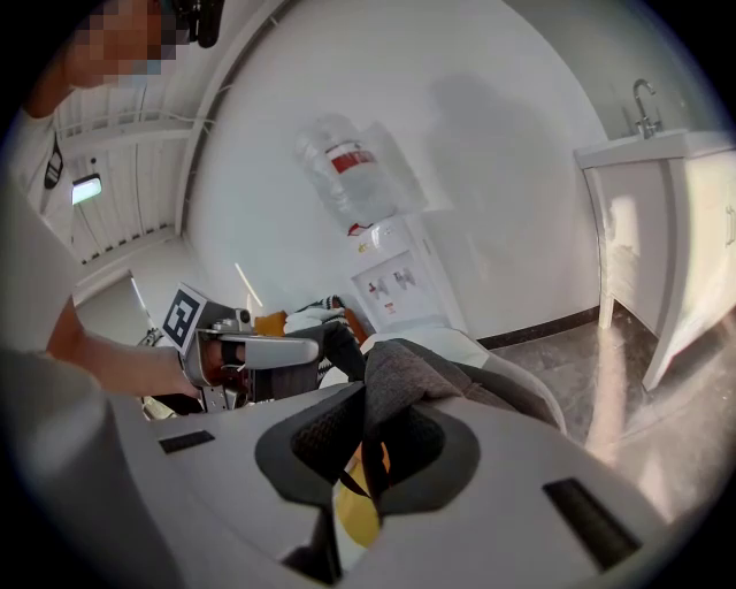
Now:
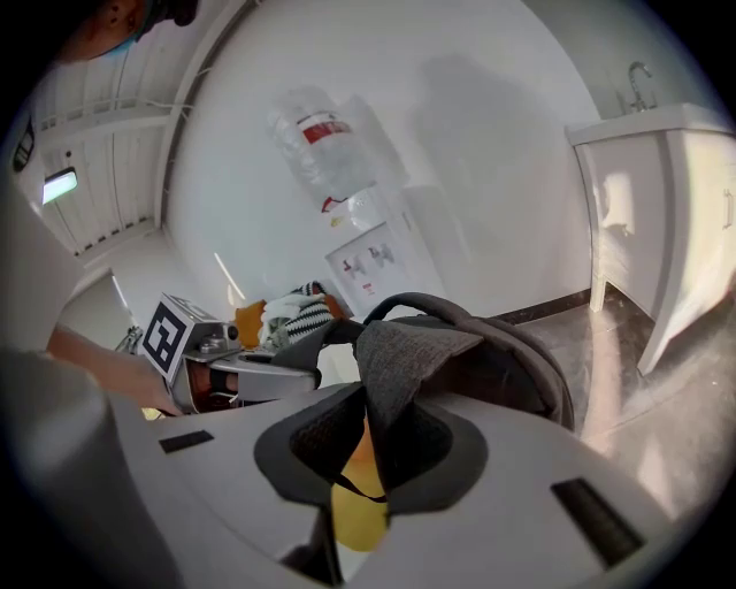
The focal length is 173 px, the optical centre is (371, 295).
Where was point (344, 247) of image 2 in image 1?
[369, 271]
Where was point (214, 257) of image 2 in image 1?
[234, 267]
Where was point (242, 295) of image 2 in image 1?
[260, 303]
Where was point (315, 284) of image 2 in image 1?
[335, 298]
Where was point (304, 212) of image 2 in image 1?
[328, 233]
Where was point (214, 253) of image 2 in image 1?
[234, 263]
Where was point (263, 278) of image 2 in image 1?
[283, 287]
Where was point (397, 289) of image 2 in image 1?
[417, 310]
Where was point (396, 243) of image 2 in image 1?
[418, 268]
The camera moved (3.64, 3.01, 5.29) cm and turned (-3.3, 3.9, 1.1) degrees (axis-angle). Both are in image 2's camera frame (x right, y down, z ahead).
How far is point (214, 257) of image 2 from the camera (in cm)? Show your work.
Match in image 1: (234, 267)
Lens distortion: too large to triangulate
Estimated depth ≈ 137.6 cm
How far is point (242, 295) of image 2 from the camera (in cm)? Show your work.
Match in image 1: (260, 303)
Lens distortion: too large to triangulate
Estimated depth ≈ 148.6 cm
